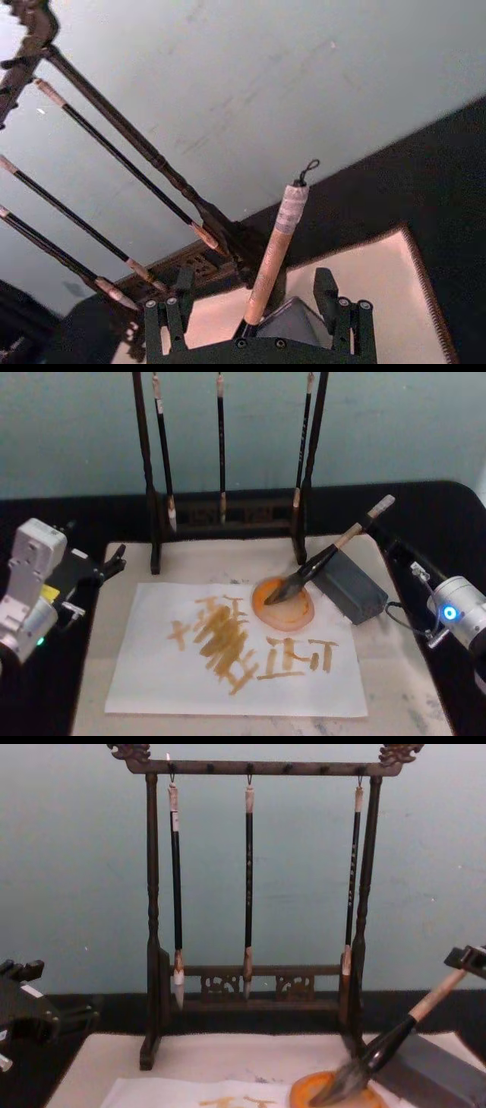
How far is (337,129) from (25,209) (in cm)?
67.5

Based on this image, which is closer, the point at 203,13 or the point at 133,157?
the point at 203,13

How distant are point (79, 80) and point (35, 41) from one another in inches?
1.57

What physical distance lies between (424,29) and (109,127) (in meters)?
0.452

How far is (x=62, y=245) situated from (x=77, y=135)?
35.5 cm

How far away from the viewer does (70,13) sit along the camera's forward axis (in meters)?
0.385

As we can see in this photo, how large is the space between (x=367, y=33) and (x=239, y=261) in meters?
0.294

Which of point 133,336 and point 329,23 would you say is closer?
point 329,23

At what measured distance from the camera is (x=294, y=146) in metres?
0.443

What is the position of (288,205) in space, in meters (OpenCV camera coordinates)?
(0.030, 0.015, 0.191)

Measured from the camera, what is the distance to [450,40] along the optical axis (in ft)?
1.074

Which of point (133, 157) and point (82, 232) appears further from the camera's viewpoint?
point (82, 232)

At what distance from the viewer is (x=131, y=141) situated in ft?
0.879

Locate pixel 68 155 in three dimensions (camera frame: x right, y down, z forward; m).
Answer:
(-0.315, -0.048, 0.539)

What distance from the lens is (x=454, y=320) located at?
0.699 feet

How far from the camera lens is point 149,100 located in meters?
0.442

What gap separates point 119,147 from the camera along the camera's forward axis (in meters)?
0.506

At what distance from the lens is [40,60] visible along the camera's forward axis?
0.247m

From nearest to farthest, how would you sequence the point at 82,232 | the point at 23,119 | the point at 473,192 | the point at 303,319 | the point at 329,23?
the point at 303,319
the point at 473,192
the point at 329,23
the point at 23,119
the point at 82,232

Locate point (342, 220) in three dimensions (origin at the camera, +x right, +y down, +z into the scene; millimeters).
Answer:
(122, 47, 363)

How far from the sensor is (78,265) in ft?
1.318

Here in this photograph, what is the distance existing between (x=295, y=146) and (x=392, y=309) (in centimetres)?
25.7

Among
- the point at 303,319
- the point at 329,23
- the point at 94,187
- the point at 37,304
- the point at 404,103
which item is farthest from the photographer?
the point at 37,304
